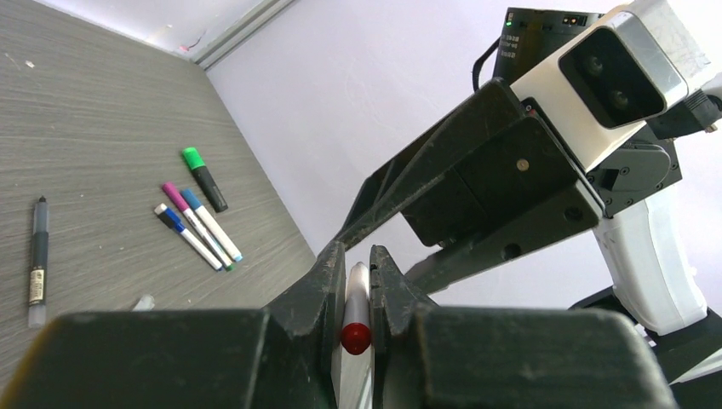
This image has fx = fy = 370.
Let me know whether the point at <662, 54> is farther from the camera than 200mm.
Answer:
no
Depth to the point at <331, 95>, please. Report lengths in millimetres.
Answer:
About 756mm.
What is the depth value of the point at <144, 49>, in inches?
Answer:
It's 23.9in away.
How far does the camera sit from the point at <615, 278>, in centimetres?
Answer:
Close to 35.7cm.
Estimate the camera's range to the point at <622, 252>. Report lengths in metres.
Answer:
Its depth is about 0.319m.
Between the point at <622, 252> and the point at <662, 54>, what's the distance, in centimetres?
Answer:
I'd say 23.9cm.
